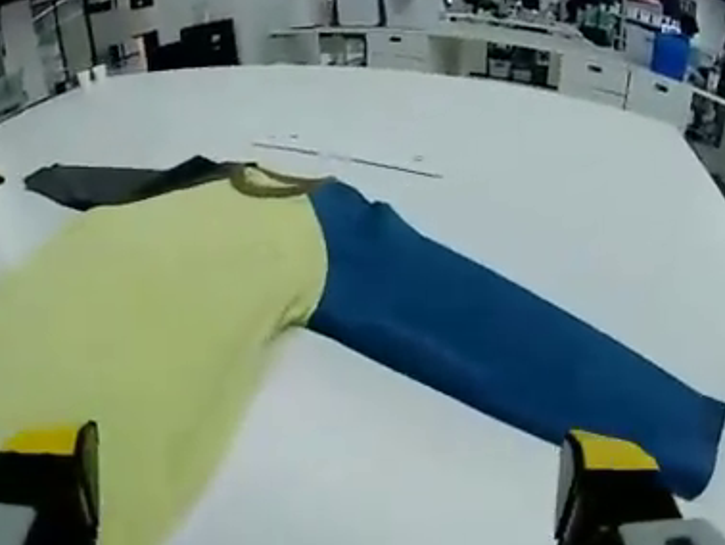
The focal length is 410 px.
Looking from the camera, how much further away is point (323,16) than point (603,225)? Roughly is fine. 197 centimetres
Is point (267,242) nearer than 20 centimetres to the camera or not? Reply YES or NO. NO
Between point (246,8) and point (653,411), what's the distance? Roughly is fine. 309 centimetres
Tell me the distance from the camera to point (653,411). Roughly is fine. 20 centimetres
Need depth of point (432,373) from the camera. Roughly is fine. 25 centimetres
i need the depth for point (491,18)
Roughly is fine. 427 centimetres
I want to know how far point (246,8) is from the camera. Roughly is fine. 236 centimetres
Kindly provide the distance between point (432,373) and point (267,242). Roughly is fine. 19 centimetres
